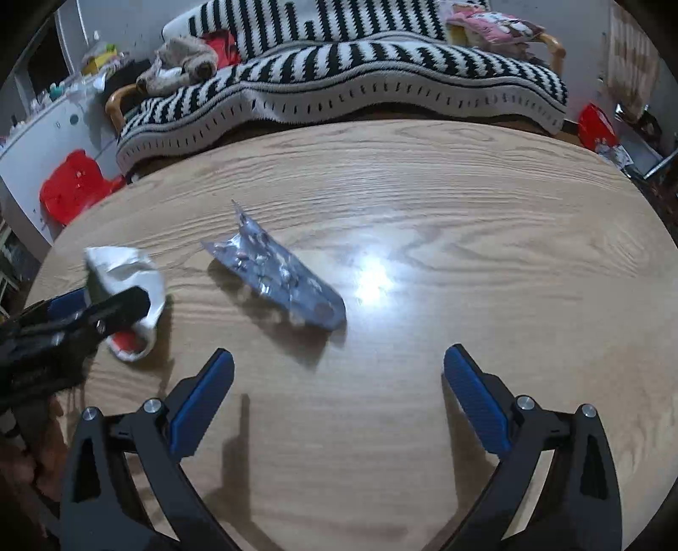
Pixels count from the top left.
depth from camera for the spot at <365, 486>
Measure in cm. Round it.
~9 centimeters.
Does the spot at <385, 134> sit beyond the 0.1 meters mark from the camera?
Yes.
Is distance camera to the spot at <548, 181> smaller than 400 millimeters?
Yes.
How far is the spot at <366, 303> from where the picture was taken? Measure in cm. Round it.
~14 centimeters.
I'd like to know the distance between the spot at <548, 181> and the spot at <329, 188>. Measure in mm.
~220 millimeters.
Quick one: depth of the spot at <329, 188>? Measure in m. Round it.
~0.20 meters.
